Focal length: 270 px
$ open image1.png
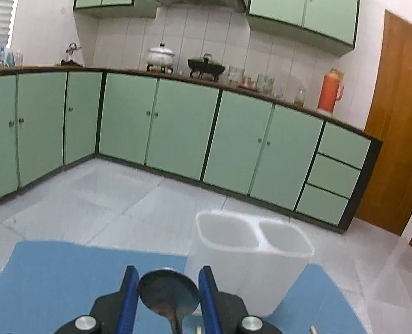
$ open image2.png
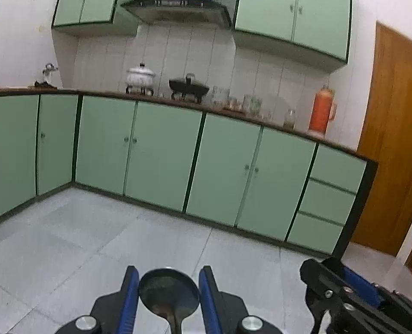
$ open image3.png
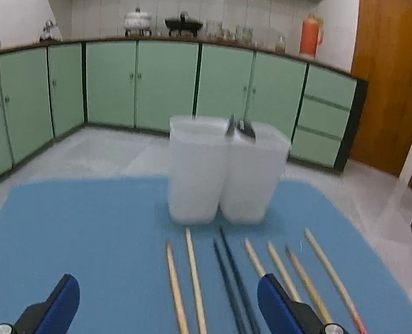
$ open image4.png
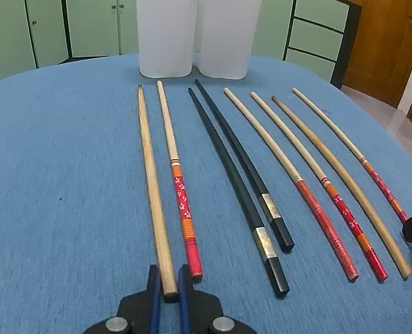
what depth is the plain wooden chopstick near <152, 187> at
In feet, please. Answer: 0.5ft
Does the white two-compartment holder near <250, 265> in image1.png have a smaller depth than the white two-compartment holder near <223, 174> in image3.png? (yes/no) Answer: yes
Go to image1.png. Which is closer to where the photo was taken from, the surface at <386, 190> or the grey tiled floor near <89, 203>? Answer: the grey tiled floor near <89, 203>
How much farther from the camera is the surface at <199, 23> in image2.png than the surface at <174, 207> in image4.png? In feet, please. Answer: 6.0ft
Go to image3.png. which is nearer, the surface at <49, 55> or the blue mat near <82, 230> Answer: the blue mat near <82, 230>
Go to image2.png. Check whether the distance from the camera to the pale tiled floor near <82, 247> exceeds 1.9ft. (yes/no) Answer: yes
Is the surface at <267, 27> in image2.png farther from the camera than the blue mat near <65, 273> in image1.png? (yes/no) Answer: yes
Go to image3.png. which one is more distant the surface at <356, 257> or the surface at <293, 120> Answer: the surface at <293, 120>
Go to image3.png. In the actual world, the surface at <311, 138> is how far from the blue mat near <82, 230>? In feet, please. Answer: 6.0ft
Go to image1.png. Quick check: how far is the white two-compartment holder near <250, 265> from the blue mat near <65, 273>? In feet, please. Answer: 0.8ft
